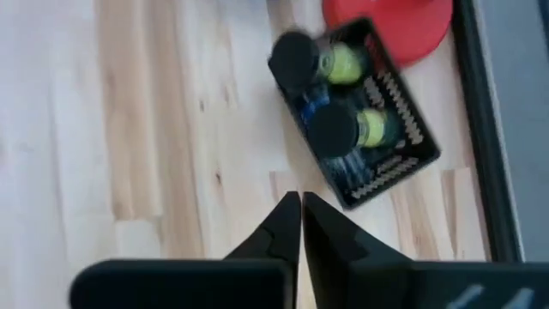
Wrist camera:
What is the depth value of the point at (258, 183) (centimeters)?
Roughly 28.8cm from the viewpoint.

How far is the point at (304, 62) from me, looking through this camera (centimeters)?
It's 22.0cm away.

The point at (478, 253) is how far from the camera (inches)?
Looks like 12.8in.

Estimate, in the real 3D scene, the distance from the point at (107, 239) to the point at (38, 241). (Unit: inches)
2.3in

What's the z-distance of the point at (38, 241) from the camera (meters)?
Its depth is about 0.252m.

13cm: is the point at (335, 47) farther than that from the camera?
yes

